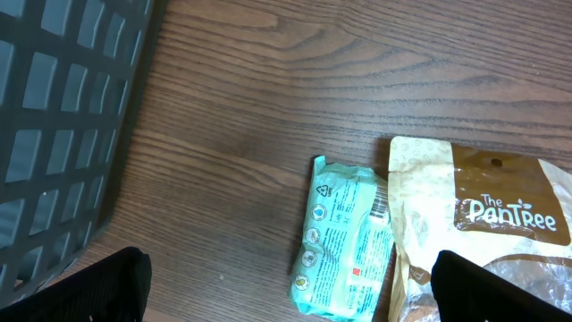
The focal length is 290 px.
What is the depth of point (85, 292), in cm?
6.9
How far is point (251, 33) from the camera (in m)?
0.243
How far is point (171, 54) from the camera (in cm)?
24.9
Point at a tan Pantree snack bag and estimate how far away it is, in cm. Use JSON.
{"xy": [481, 201], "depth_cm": 19.3}
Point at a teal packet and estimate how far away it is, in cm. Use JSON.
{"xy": [342, 260], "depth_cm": 22.6}
